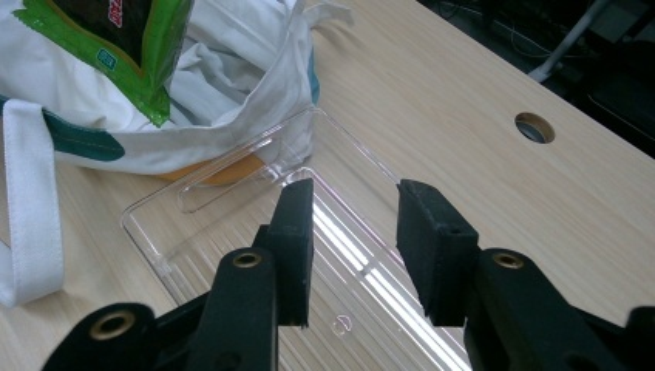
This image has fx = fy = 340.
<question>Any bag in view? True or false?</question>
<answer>true</answer>
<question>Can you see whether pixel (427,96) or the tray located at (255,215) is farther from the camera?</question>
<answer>pixel (427,96)</answer>
